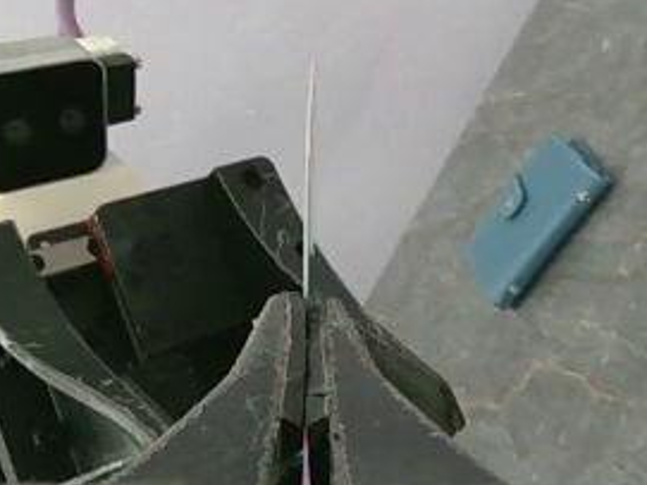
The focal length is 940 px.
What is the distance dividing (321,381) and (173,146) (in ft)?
2.403

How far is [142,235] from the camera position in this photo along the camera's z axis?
11.18 inches

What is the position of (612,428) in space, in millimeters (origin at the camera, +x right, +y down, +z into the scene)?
(142, 92, 465)

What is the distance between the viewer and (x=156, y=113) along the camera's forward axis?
811 mm

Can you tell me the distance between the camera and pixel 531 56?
0.743 metres

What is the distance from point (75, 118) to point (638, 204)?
1.133ft

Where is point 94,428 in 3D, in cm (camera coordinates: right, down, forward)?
(-5.8, 4.7, 23.8)

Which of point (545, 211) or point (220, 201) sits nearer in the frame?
point (220, 201)

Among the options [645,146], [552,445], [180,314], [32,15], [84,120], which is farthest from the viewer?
[32,15]

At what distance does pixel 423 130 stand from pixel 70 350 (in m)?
0.663

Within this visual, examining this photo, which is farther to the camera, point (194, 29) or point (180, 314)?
point (194, 29)

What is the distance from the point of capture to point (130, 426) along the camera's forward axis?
21.8 cm

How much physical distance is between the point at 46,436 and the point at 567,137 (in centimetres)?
46.6

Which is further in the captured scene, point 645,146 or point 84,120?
point 645,146

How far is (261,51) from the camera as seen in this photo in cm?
81.8

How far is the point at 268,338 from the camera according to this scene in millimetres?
125

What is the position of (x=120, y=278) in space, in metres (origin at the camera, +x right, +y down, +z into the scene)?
(-0.060, 0.010, 0.275)

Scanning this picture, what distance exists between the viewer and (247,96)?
32.47 inches

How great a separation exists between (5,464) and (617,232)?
0.381 meters

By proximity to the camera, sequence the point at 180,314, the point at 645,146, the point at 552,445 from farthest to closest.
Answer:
the point at 645,146
the point at 552,445
the point at 180,314

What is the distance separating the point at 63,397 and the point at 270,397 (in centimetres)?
16.2

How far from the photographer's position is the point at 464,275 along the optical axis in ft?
2.208

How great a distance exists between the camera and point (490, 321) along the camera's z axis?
612 mm
